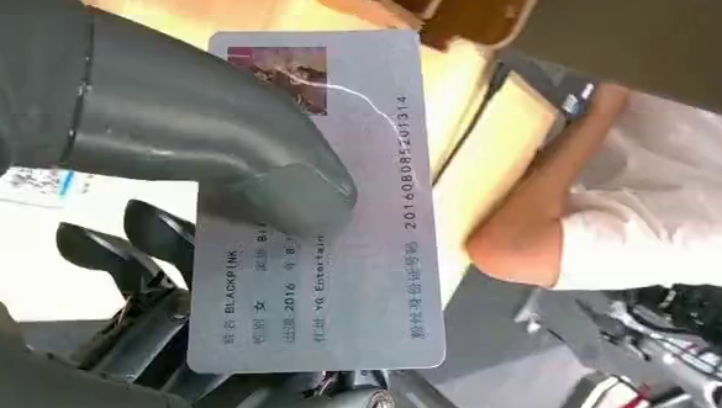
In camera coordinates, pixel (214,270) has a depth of 12 cm.
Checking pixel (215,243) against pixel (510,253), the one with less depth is pixel (215,243).
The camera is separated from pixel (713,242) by 60 cm.
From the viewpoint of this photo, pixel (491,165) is 58 cm away.
